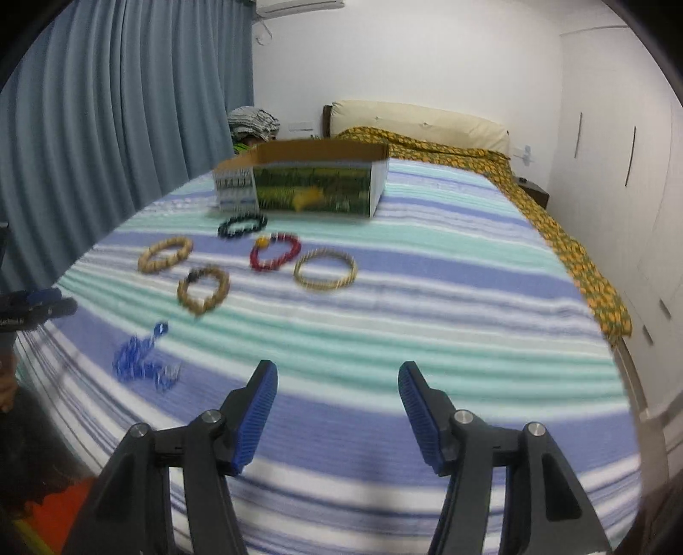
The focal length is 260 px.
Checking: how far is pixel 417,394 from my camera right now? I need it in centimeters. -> 9.1
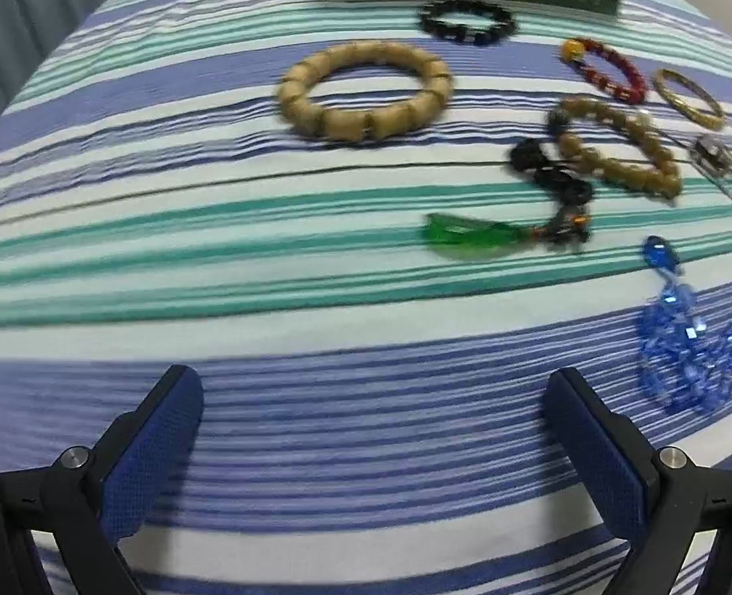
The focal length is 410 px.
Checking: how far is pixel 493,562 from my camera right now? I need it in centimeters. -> 8.8
